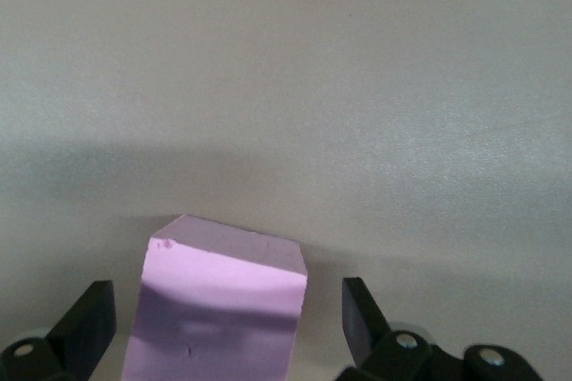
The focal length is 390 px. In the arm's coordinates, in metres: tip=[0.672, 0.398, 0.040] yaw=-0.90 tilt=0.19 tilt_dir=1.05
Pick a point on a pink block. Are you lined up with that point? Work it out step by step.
Pink block: pixel (218, 312)
Where the gripper would land: (229, 283)
Gap right in the picture: about -0.003 m
Gap up in the picture: about -0.007 m
Picture right, in the arm's axes = (cos(yaw), sin(yaw)) = (cos(-0.90), sin(-0.90)) = (0.622, -0.783)
Picture up, in the arm's axes = (-sin(yaw), cos(yaw)) = (0.783, 0.622)
Move = gap right * picture right + gap up * picture up = -0.003 * (0.622, -0.783) + (-0.007) * (0.783, 0.622) = (-0.007, -0.002) m
Target = tip + move = (0.672, 0.398) + (-0.007, -0.002) = (0.665, 0.396) m
Distance to move = sqrt((-0.007)^2 + (-0.002)^2) = 0.007 m
Lined up (within 0.02 m)? 0.007 < 0.02, so yes
